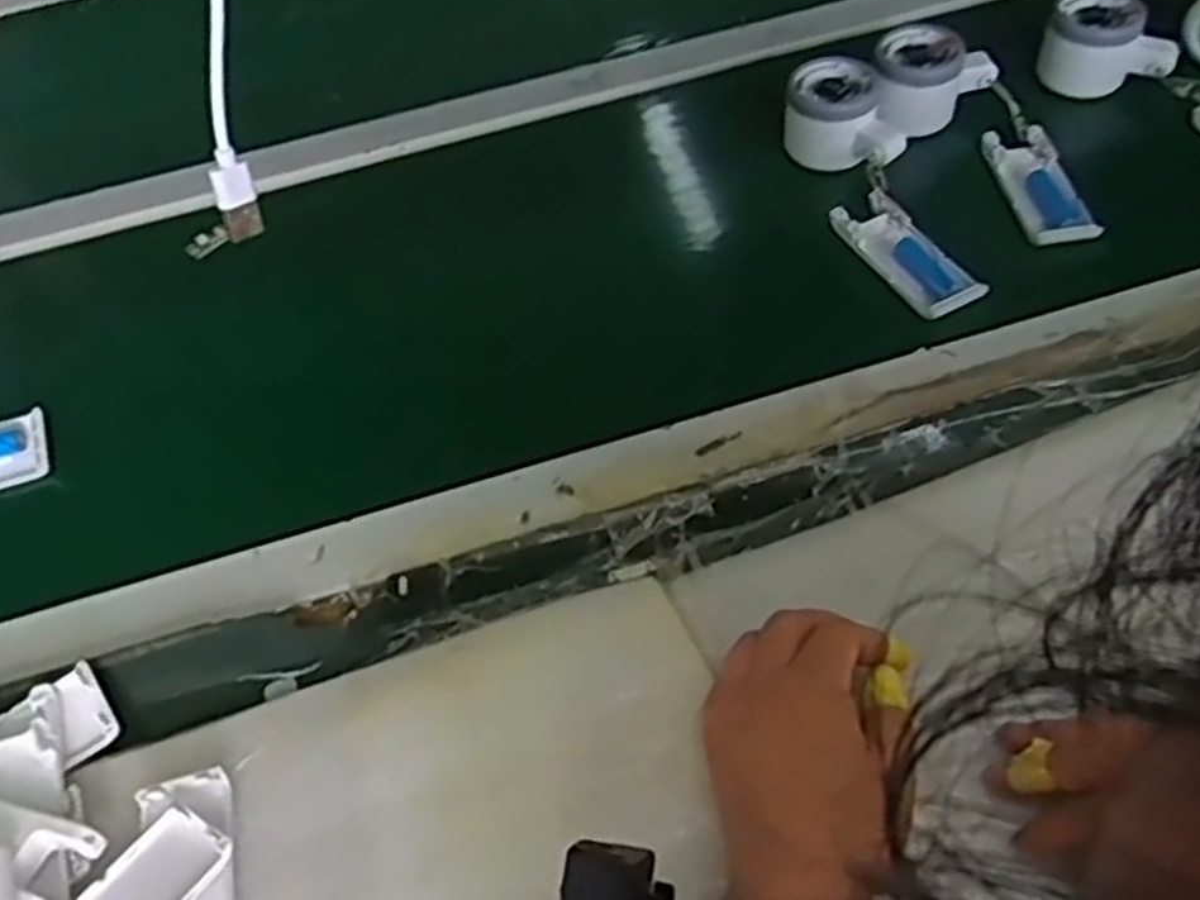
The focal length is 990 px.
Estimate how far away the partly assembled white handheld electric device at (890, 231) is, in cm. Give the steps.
Edges: (806, 62), (942, 318)
Physical span ≈ 18.4 cm
Span in the image = √((942 − 806)² + (318 − 62)²) = 290 px
Distance from the camera = focal length × physical span ÷ span in the image = 990 × 18.4 ÷ 290 = 62.8 cm
